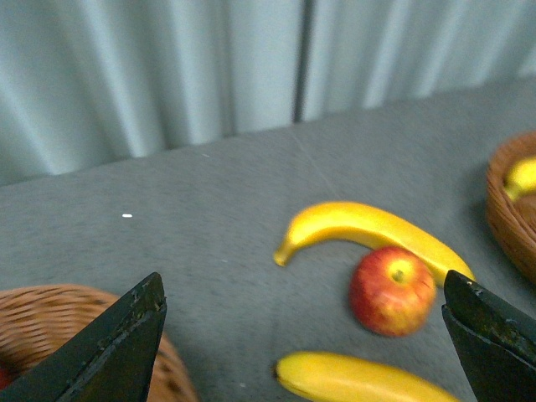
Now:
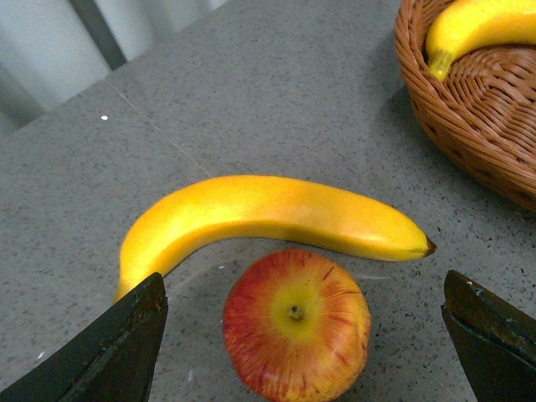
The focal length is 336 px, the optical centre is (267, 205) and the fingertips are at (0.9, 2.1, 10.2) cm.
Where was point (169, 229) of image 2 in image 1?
[325, 220]
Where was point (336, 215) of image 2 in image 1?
[423, 246]
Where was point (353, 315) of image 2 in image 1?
[431, 284]
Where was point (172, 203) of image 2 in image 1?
[330, 206]
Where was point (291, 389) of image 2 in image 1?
[392, 304]
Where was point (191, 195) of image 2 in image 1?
[343, 206]
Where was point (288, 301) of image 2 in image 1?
[397, 267]
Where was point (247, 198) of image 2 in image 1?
[376, 220]
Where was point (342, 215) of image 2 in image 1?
[427, 247]
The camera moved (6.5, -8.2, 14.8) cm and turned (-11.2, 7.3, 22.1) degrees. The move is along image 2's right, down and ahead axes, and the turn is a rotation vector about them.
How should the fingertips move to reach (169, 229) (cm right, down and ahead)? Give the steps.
Match in image 1: (325, 220)
Lens distortion: small
Without the rotation = (325, 220) rotated by (11.2, -7.3, -22.1) degrees = (272, 141)
Disparity in x = 272 - 169 = 103 px
Pixels from centre = 272 - 267 = 5 px
Depth = (focal length * move right - pixels from centre * move ahead) / disparity = (336 * 6.5 - 5 * 14.8) / 103 = (2184 - 74) / 103 = 2110 / 103 = 20.5 cm
Right of the camera = (x - centre x) * depth / focal length = (169 - 267) * 20.5 / 336 = -6.0 cm
Down from the camera = (y - centre y) * depth / focal length = (229 - 205) * 20.5 / 336 = 1.5 cm
From the fingertips = (right, down, depth) - fingertips = (-6.0, 1.5, 20.5) - (0.9, 2.1, 10.2) = (-6.9, -0.6, 10.3) cm
Is that point where the fingertips would close? no
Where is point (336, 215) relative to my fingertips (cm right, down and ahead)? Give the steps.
Match in image 1: (423, 246)
Lens distortion: small
Without the rotation = (423, 246) rotated by (11.2, -7.3, -22.1) degrees = (367, 130)
Disparity in y = 130 - 215 = -85 px
Pixels from centre = 130 - 205 = -75 px
Depth = (focal length * move down - pixels from centre * move ahead) / disparity = (336 * (-8.2) - (-75) * 14.8) / (-85) = (-2755.2 - (-1110)) / (-85) = -1645.2 / (-85) = 19.4 cm
Right of the camera = (x - centre x) * depth / focal length = (336 - 267) * 19.4 / 336 = 4.0 cm
Down from the camera = (y - centre y) * depth / focal length = (215 - 205) * 19.4 / 336 = 0.6 cm
From the fingertips = (right, down, depth) - fingertips = (4.0, 0.6, 19.4) - (0.9, 2.1, 10.2) = (3.1, -1.5, 9.2) cm
Is that point where the fingertips would close? no
